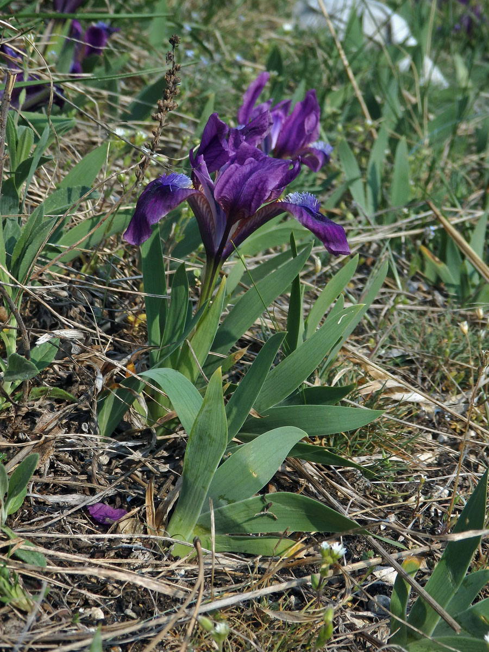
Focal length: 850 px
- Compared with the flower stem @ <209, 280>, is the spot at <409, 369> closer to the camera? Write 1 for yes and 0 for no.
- 0
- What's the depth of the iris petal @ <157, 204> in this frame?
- 24.9cm
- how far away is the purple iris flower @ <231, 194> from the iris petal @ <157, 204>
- 2.3cm
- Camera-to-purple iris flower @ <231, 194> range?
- 25.4cm
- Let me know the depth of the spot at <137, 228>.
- 24.9cm
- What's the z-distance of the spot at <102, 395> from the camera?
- 27.4cm
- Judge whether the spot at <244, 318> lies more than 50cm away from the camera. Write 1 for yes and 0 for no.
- 0
